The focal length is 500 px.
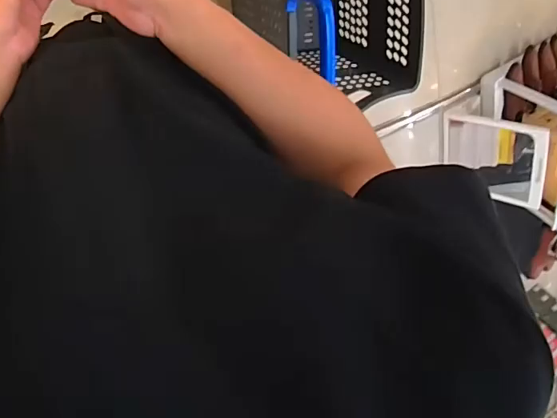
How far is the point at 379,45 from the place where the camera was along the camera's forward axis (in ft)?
4.387

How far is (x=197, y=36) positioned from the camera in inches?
16.16

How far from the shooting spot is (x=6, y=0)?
39.2 cm

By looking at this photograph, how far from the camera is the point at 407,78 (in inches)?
49.52

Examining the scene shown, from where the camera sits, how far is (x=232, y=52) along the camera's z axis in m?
0.412

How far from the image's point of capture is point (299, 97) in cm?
41.6

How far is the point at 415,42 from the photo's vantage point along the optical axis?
1222mm
